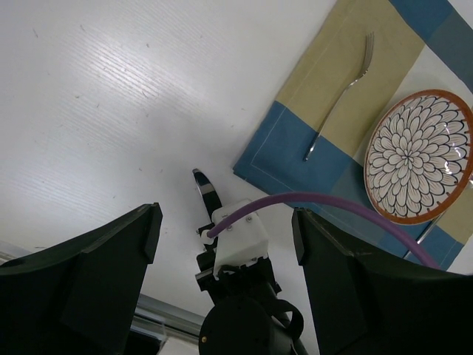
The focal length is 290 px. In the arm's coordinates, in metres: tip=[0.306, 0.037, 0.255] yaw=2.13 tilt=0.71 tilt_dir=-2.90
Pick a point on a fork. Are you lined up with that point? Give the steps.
Fork: at (370, 38)
Where the gripper would land, going straight down: (184, 154)
Offset right in the image ≈ 0.257 m
Offset up in the image ≈ 0.156 m
Image right, in the arm's axes = (cos(yaw), sin(yaw)) = (cos(2.13), sin(2.13)) = (-0.531, 0.848)
Image up, in the arm's axes = (-sin(yaw), cos(yaw)) = (-0.848, -0.531)
Move = offset right × image right + offset up × image up = 0.257 × (-0.531, 0.848) + 0.156 × (-0.848, -0.531) = (-0.269, 0.135) m
Goal = tip + move = (0.306, 0.037) + (-0.269, 0.135) = (0.037, 0.172) m
Length of the move = √((-0.269)² + 0.135²) = 0.301 m
Lined up (within 0.02 m)? 0.301 ≥ 0.02, so no
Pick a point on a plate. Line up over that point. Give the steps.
Plate: at (417, 160)
Where the gripper would land, going straight down: (184, 154)
Offset right in the image ≈ 0.369 m
Offset up in the image ≈ -0.017 m
Image right, in the arm's axes = (cos(yaw), sin(yaw)) = (cos(2.13), sin(2.13)) = (-0.531, 0.848)
Image up, in the arm's axes = (-sin(yaw), cos(yaw)) = (-0.848, -0.531)
Move = offset right × image right + offset up × image up = 0.369 × (-0.531, 0.848) + (-0.017) × (-0.848, -0.531) = (-0.182, 0.322) m
Goal = tip + move = (0.306, 0.037) + (-0.182, 0.322) = (0.124, 0.359) m
Length of the move = √((-0.182)² + 0.322²) = 0.370 m
Lined up already (within 0.02 m)? 0.370 ≥ 0.02, so no
